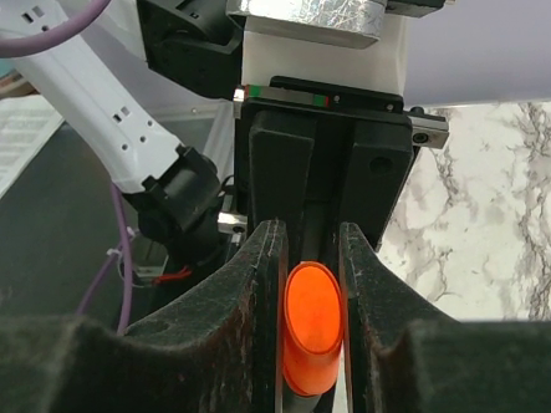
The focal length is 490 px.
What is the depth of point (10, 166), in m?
0.762
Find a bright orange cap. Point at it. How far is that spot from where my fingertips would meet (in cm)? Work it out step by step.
Where the fingertips would meet: pixel (312, 234), depth ≈ 14.9 cm
Bright orange cap: pixel (312, 312), depth ≈ 12.1 cm
Ahead = object depth - fingertip depth = 12.1 - 14.9 = -2.8 cm
Right of the fingertips ≈ 0.1 cm
Down from the fingertips ≈ 1.6 cm
Total distance = sqrt(ahead^2 + right^2 + down^2) = sqrt((-2.8)^2 + 0.1^2 + 1.6^2) = 3.2 cm
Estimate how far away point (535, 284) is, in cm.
49.2
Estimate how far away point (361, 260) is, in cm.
10.6
